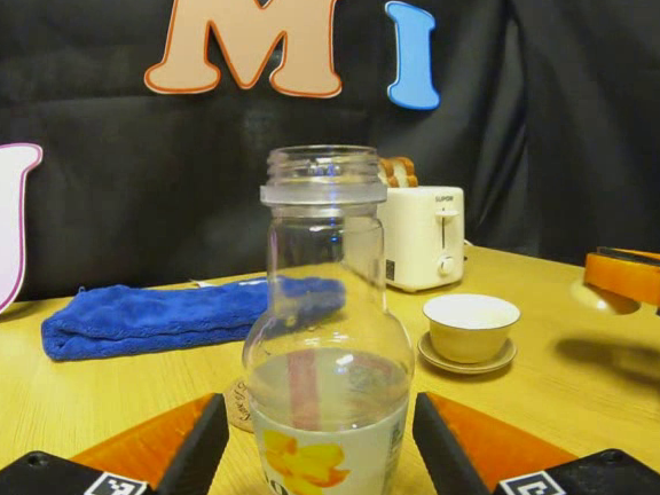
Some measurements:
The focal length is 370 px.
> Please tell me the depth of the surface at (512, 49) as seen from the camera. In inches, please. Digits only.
37.0
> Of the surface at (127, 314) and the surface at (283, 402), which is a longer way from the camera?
surface at (127, 314)
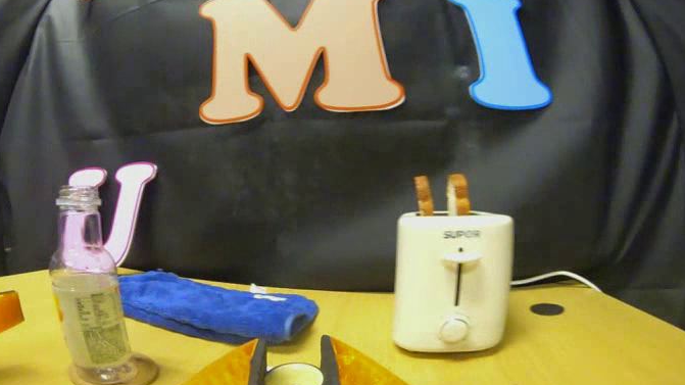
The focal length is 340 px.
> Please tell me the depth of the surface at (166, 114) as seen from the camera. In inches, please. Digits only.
25.1
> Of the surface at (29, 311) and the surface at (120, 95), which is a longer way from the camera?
surface at (120, 95)
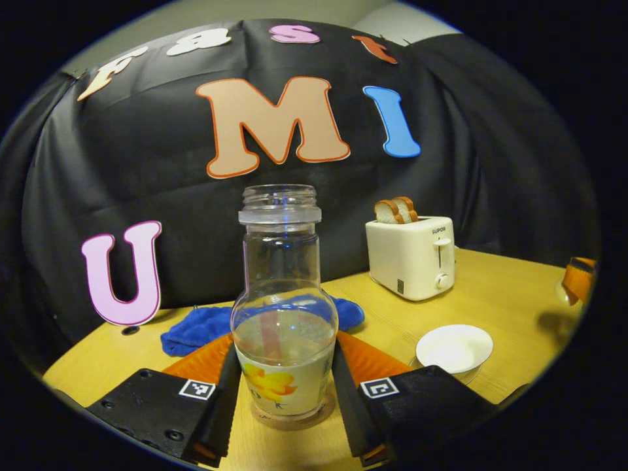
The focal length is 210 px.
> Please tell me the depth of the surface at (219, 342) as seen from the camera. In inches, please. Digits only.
4.1
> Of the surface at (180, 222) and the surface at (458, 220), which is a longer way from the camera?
surface at (458, 220)
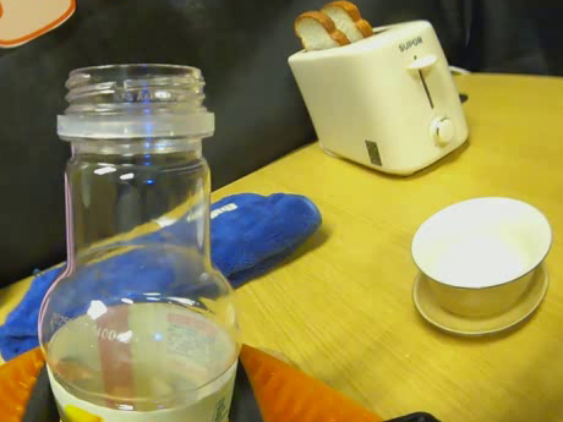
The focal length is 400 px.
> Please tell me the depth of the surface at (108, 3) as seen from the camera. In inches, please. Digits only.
16.6
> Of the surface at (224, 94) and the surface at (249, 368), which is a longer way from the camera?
surface at (224, 94)
